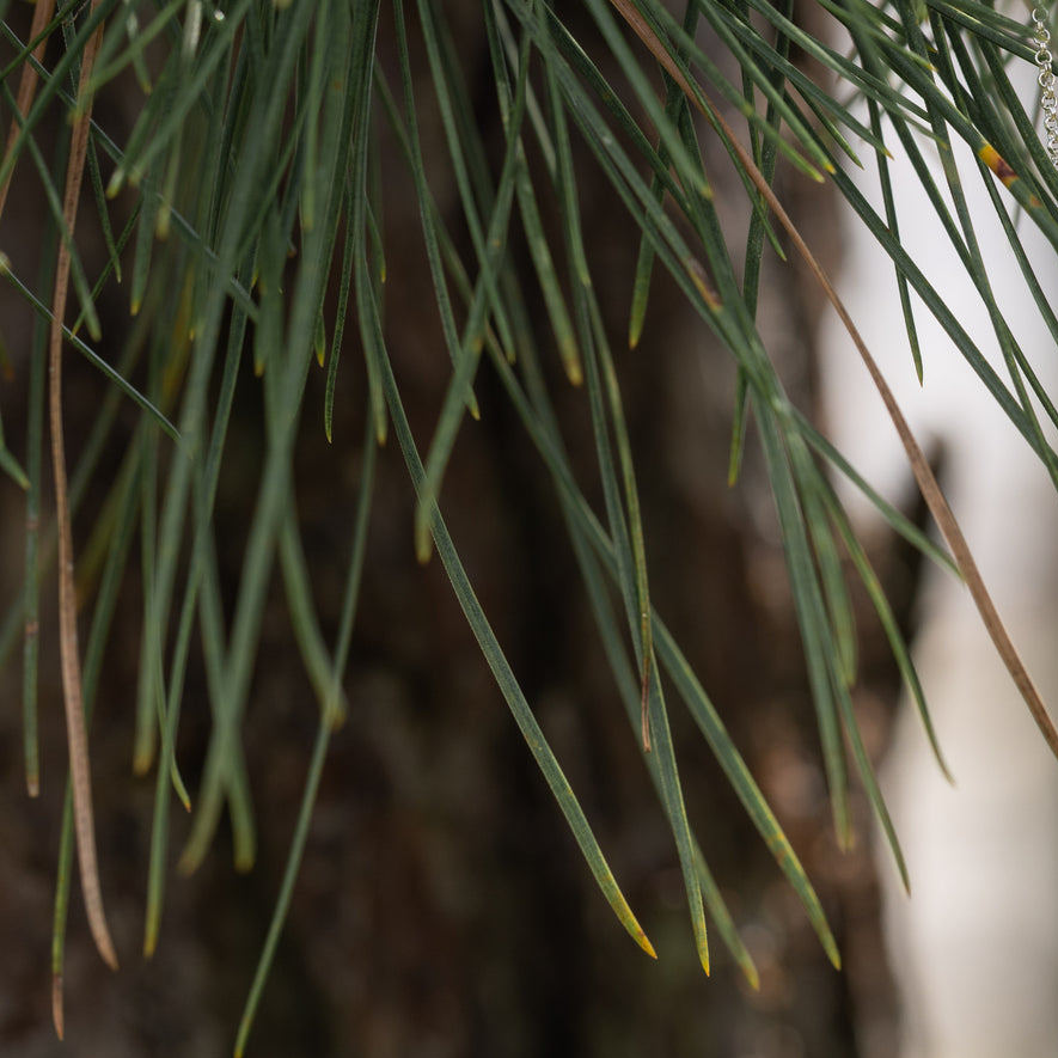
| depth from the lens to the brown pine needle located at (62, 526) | 16.3 centimetres |
